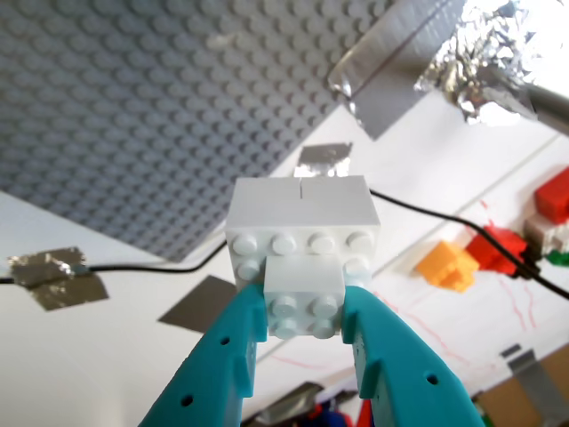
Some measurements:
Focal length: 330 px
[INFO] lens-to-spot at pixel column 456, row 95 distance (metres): 0.173
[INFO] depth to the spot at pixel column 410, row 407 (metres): 0.069
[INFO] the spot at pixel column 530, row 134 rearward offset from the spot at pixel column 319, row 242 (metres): 0.104
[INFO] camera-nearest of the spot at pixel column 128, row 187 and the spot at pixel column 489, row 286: spot at pixel column 128, row 187
